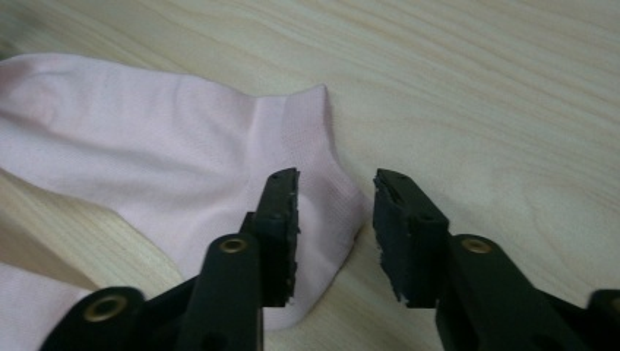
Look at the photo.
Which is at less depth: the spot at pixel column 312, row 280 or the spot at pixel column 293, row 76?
The closer one is the spot at pixel column 312, row 280.
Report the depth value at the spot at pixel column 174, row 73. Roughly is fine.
Somewhere near 0.15 meters.
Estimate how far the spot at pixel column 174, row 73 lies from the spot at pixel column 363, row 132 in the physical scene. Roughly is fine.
They're about 0.09 meters apart.
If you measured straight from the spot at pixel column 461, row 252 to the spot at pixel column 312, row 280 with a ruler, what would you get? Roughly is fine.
~0.07 meters
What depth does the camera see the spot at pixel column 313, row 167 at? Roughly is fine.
Close to 0.12 meters.
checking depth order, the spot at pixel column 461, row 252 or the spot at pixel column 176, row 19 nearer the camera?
The spot at pixel column 461, row 252 sits closer.
